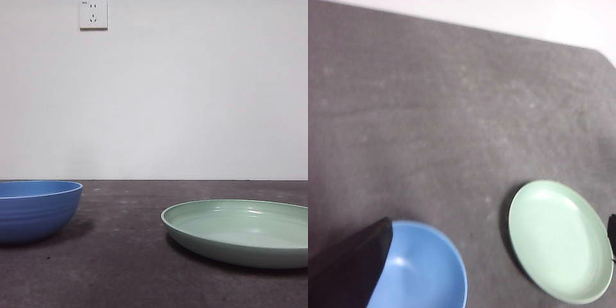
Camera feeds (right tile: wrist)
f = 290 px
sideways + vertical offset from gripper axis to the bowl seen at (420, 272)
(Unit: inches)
Left by 3.9 in; down by 7.4 in.

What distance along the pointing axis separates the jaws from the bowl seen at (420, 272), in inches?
7.0 in.

